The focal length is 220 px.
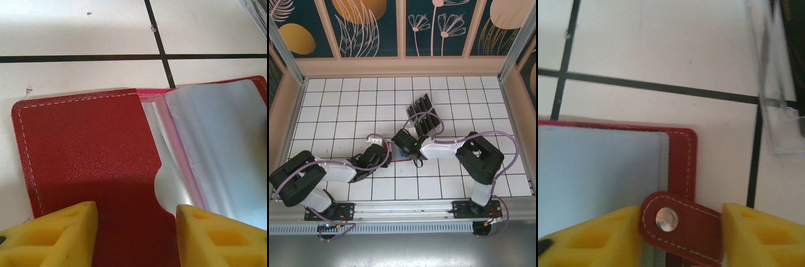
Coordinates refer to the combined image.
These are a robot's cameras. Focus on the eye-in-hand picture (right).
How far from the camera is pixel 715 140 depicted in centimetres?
10.5

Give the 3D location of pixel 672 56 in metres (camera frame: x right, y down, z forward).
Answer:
(0.000, -0.038, 0.110)

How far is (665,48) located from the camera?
0.364 ft

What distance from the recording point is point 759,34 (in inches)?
4.32

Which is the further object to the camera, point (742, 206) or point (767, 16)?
point (767, 16)

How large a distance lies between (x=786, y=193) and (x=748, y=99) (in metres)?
0.05

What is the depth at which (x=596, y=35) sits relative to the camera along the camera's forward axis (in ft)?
0.37

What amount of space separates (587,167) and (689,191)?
0.157ft

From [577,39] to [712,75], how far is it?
7.1 centimetres

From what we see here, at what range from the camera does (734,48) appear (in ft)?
0.36

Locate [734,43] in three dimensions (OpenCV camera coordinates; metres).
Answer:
(0.032, -0.045, 0.110)

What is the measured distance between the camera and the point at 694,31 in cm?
11.1

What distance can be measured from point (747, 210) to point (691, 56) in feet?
0.25

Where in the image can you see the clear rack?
(774, 100)

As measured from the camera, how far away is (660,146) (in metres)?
0.10

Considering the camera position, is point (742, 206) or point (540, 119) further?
point (540, 119)

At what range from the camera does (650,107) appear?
0.11 meters
